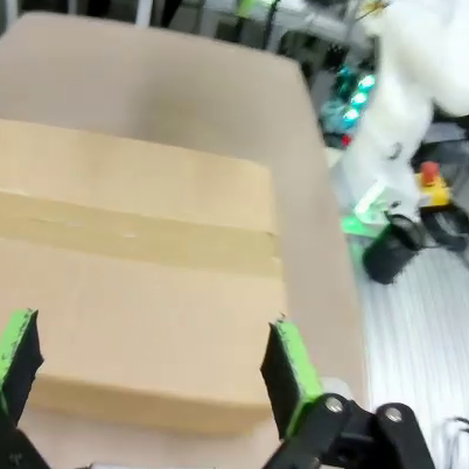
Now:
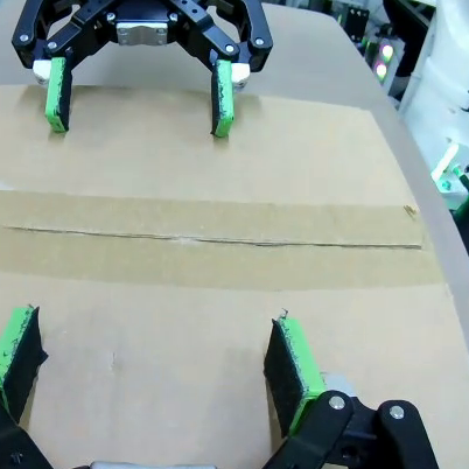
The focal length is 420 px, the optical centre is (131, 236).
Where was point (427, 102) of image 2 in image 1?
[361, 147]
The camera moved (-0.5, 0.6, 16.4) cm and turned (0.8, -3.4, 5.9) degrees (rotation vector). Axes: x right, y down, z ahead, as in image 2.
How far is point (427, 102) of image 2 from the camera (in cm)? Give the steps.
In image 1: (361, 147)
Lens distortion: too large to triangulate
Estimated depth ≈ 53.7 cm
